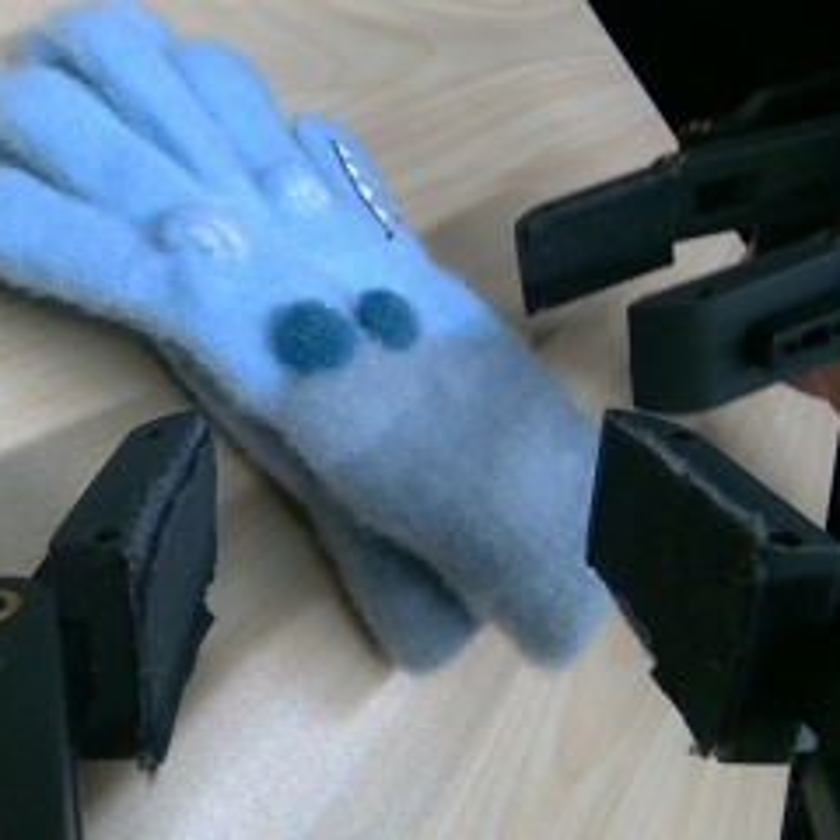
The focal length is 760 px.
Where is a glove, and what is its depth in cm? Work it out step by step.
Pixel: (299, 362)
Edges: (8, 66), (604, 607)
Span in pixels = √((604 − 8)² + (607 − 66)²) = 805 px
Physical span ≈ 11.1 cm
Depth = focal length × physical span / span in pixels = 760 × 11.1 / 805 = 10.5 cm
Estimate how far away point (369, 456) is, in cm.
10.1
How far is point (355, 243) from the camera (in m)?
0.131
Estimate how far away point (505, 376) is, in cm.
12.9
